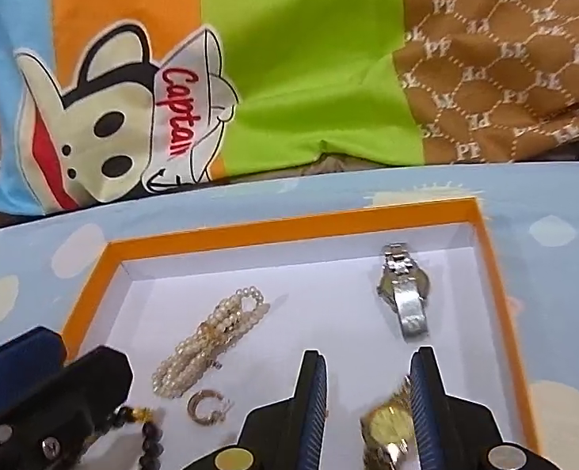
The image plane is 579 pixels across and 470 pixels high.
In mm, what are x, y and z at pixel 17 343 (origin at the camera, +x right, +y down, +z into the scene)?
(-91, 34, 141)

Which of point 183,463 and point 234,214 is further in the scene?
point 234,214

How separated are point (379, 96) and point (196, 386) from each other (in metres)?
0.216

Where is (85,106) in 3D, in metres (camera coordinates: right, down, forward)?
(-0.168, -0.103, 0.365)

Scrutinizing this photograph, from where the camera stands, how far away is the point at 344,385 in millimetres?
199

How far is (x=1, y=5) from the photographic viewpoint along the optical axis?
1.122 ft

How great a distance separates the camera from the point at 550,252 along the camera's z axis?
221 millimetres

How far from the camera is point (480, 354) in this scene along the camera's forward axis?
0.189m

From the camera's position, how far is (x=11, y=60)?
1.217 feet

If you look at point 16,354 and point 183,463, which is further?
point 183,463

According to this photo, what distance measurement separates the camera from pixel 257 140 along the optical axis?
35.9 centimetres

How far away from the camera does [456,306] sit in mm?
212

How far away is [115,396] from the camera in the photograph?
0.128 metres

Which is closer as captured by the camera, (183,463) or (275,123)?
(183,463)

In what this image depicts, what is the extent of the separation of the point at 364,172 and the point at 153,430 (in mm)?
206

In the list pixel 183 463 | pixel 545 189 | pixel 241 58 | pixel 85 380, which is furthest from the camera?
pixel 241 58

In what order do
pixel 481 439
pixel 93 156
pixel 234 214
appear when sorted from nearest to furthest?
pixel 481 439
pixel 234 214
pixel 93 156

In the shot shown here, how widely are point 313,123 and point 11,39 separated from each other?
0.899 feet

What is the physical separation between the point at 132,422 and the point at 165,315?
0.066 metres

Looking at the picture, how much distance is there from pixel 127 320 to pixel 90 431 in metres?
0.154

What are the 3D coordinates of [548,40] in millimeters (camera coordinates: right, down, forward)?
(161, -128, 265)

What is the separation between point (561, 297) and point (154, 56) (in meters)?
0.325

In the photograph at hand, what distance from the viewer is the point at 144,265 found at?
279 millimetres
